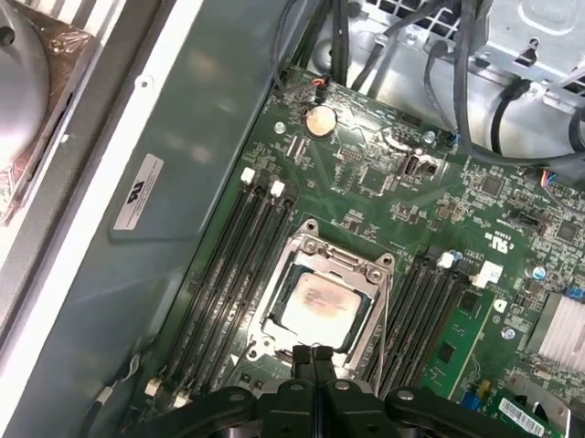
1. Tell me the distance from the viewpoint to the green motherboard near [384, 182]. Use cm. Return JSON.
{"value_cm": 24.3}
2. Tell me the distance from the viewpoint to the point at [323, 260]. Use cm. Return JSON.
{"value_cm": 23.5}
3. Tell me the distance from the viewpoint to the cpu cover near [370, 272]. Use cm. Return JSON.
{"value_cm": 23.4}
